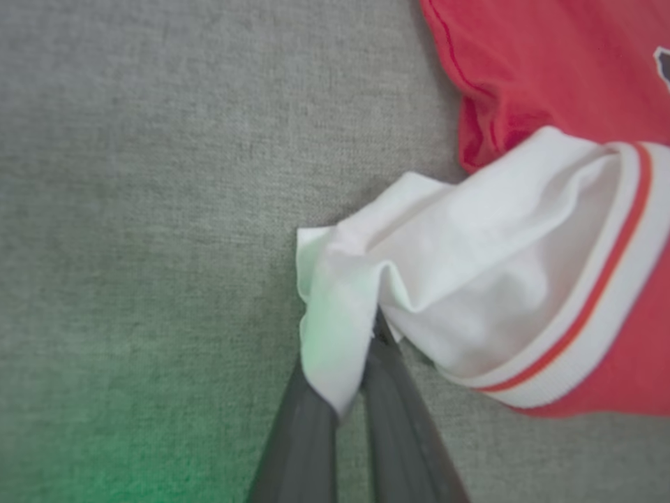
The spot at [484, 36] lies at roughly 122 mm from the camera.
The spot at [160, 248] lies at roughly 85 mm from the camera.
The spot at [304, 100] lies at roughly 101 mm from the camera.
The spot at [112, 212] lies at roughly 84 mm from the camera.
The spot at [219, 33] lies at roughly 98 mm from the camera.
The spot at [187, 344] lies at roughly 84 mm from the camera.
